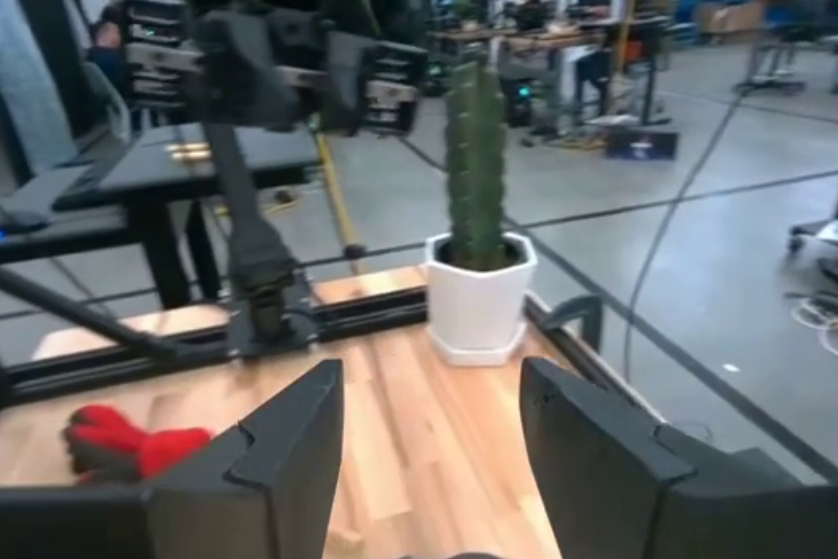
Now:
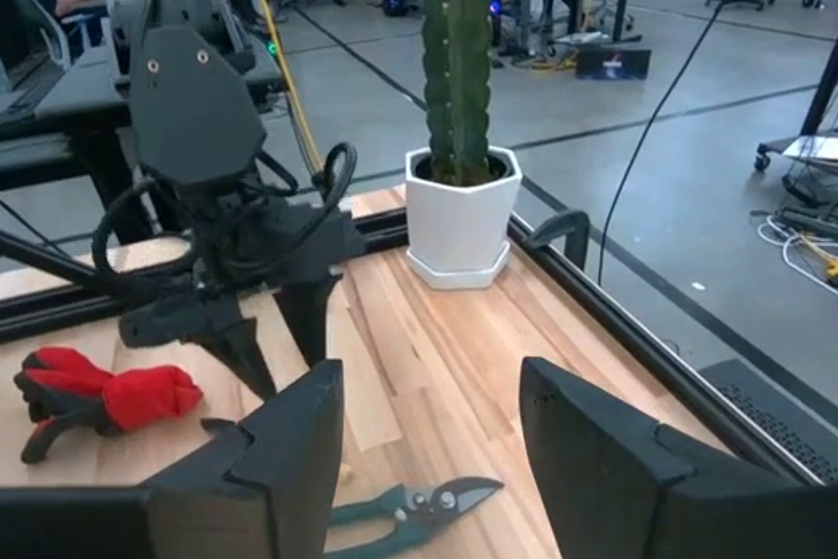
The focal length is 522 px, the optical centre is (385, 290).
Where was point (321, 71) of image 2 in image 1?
[359, 145]
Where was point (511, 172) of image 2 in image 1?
[525, 259]
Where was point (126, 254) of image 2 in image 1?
[167, 319]
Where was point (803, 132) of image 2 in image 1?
[836, 216]
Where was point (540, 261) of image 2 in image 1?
[555, 341]
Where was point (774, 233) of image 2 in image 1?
[810, 316]
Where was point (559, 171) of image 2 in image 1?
[588, 247]
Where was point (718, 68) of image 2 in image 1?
[748, 150]
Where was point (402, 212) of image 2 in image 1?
[424, 290]
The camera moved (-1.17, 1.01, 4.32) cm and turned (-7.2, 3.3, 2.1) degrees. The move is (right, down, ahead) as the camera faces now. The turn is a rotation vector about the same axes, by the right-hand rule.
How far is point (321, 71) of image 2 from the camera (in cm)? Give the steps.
Same point in image 1: (359, 145)
Lens distortion: small
Corrected for the turn = (359, 145) rotated by (7.2, -3.3, -2.1) degrees = (320, 72)
Parallax in x = 320 - 321 = -1 px, too small to triangulate
Depth ≈ 510.8 cm
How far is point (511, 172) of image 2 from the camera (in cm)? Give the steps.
Same point in image 1: (525, 259)
Lens distortion: small
Corrected for the turn = (525, 259) rotated by (7.2, -3.3, -2.1) degrees = (493, 189)
Parallax in x = 493 - 511 = -18 px
Pixels from centre = 493 - 385 = 108 px
Depth = (focal length * move right - pixels from centre * move ahead) / parallax = (522 * (-1.17) - 108 * 4.32) / (-18) = (-610.74 - 466.56) / (-18) = -1077.3 / (-18) = 59.8 cm
